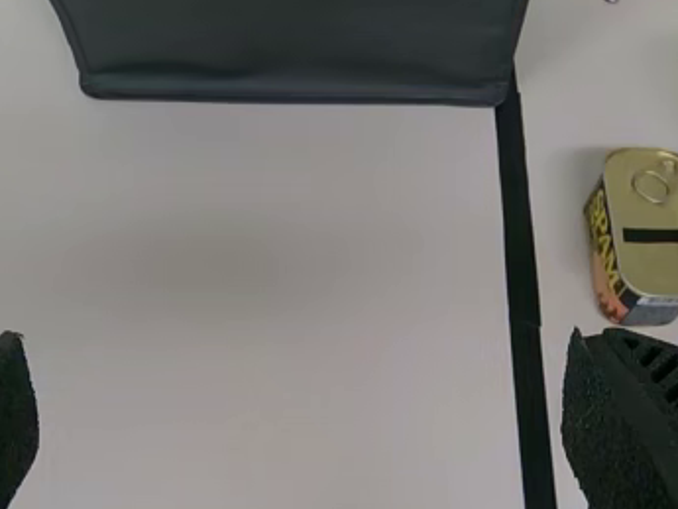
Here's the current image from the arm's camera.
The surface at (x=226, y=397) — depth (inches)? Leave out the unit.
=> 17.6
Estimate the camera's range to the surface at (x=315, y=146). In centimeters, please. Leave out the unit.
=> 53.0
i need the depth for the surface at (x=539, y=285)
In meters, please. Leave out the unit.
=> 0.481
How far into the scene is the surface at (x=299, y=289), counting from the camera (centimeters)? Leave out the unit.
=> 48.0
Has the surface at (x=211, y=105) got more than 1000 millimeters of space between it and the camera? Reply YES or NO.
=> NO.
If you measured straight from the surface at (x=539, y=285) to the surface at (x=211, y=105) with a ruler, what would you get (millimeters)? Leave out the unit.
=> 255
